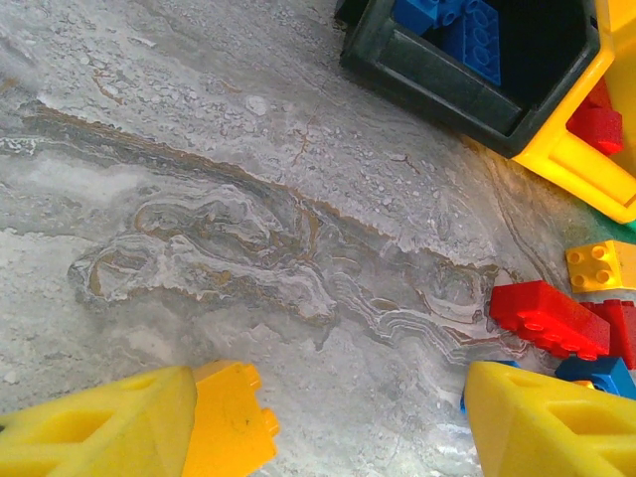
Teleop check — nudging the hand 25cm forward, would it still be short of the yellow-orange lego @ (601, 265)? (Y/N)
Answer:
N.
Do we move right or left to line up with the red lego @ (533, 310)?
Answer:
Right.
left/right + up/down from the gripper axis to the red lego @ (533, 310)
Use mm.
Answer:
Right 108mm, down 50mm.
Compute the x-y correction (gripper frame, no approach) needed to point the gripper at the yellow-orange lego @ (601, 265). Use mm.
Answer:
Right 182mm, down 55mm.
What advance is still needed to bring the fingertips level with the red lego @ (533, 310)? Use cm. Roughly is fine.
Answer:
Roughly 10cm.
